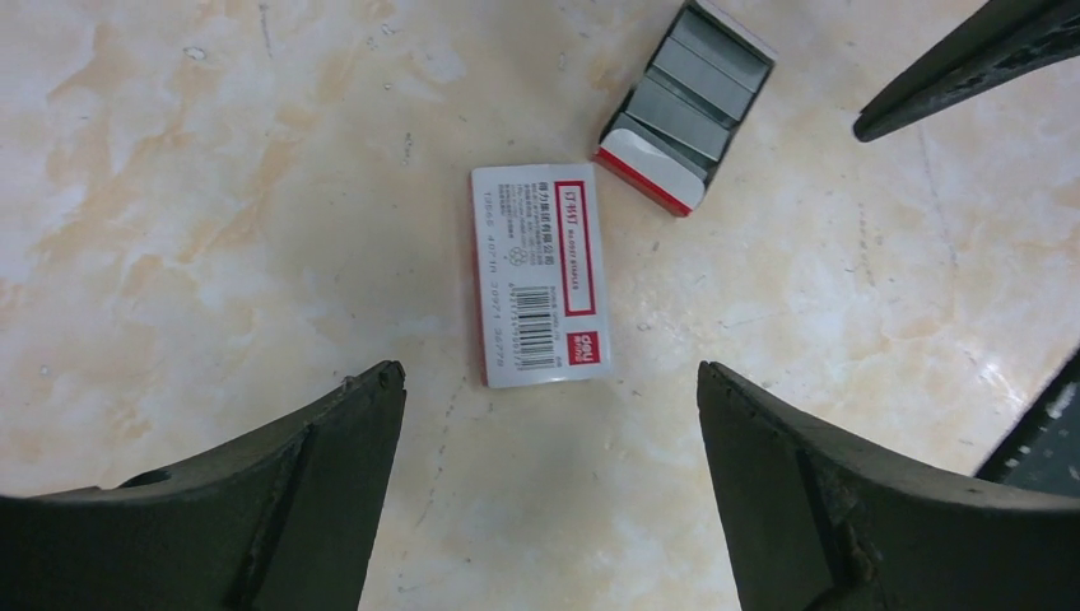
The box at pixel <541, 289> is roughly 40 millimeters across.
